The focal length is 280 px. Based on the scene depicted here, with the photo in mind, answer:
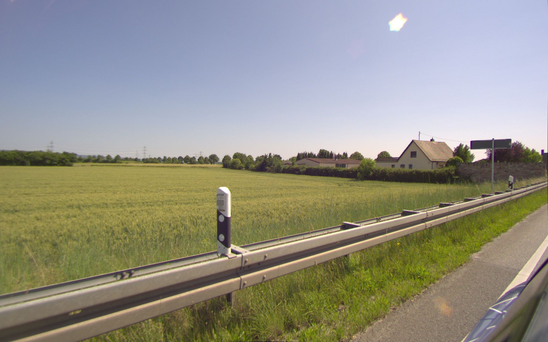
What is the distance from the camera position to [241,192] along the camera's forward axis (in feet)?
77.0

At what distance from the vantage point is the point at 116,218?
32.1 feet

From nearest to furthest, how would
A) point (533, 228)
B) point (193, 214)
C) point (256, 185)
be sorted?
point (533, 228) < point (193, 214) < point (256, 185)

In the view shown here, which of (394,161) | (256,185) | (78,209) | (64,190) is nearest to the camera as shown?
(78,209)

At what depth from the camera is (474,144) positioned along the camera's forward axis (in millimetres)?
13292

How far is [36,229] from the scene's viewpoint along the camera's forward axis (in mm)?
7883

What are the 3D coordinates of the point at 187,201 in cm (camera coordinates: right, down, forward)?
(-497, 193, 1692)

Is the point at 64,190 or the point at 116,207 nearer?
the point at 116,207

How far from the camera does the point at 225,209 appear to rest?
12249 mm

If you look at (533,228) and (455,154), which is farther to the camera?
(455,154)

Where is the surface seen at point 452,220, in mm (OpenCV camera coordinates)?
(4409, 1235, 6864)

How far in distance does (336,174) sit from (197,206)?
49.9m

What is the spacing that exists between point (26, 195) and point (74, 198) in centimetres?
398

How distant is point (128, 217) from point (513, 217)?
12.5 m

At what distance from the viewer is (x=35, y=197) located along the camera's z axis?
1712 cm

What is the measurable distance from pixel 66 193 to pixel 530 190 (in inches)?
1058

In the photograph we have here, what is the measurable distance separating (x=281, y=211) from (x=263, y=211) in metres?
0.96

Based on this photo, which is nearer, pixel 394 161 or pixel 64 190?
pixel 64 190

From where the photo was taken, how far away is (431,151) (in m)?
58.6

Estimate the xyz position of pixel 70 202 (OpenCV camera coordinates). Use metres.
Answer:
(-10.82, 1.81, 15.30)

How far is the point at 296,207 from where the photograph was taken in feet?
42.9

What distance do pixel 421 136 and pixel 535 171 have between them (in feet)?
105

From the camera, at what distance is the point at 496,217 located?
8081 mm
